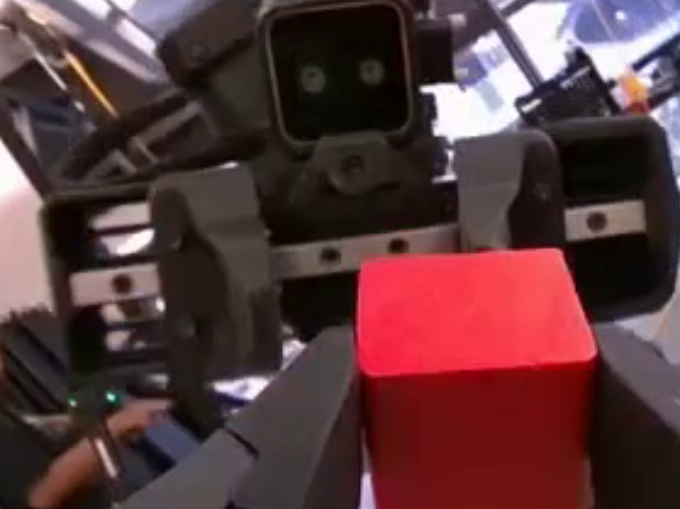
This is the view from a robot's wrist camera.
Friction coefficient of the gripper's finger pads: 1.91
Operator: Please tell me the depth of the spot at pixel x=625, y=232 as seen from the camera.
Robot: It's roughly 23.1 cm from the lens.
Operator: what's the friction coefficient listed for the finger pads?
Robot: It's 1.91
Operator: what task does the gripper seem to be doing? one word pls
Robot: Grasping
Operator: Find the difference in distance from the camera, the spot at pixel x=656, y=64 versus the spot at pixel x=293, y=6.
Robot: The spot at pixel x=656, y=64 is farther by 406.0 cm.
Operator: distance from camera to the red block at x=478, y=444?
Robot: The red block at x=478, y=444 sits about 9.7 cm away.
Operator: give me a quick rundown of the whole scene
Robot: A dark gripper has a red block between its fingers in the foreground, with the gripper's black mechanism and a light metal rail behind it. The background is a blurry, bright workspace with assorted equipment, and a person's arm is visible at the lower left.
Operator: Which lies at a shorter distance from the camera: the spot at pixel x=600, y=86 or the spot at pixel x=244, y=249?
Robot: Should be the spot at pixel x=244, y=249.
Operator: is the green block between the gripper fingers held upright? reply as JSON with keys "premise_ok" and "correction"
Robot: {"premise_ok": false, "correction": "The block between the gripper fingers is red, not green."}
